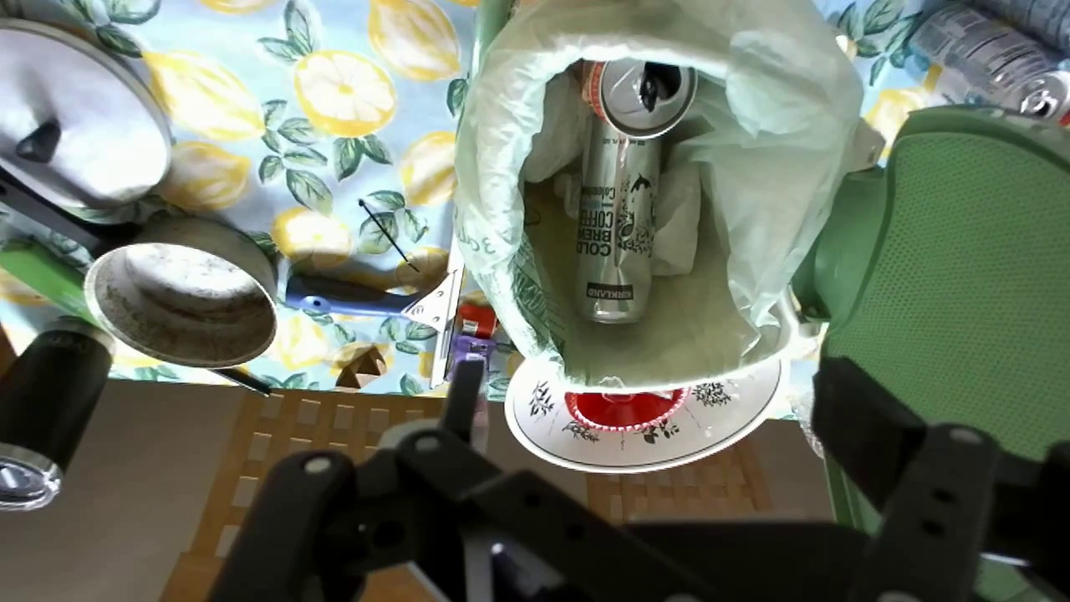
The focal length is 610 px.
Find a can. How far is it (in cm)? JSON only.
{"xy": [622, 160], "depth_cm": 43.5}
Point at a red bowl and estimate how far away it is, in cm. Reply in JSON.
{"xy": [603, 410], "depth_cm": 75.9}
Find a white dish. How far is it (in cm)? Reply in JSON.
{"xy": [722, 412], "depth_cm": 78.4}
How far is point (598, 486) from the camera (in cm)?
111.9
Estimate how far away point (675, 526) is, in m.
0.09
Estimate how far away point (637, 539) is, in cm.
8.2
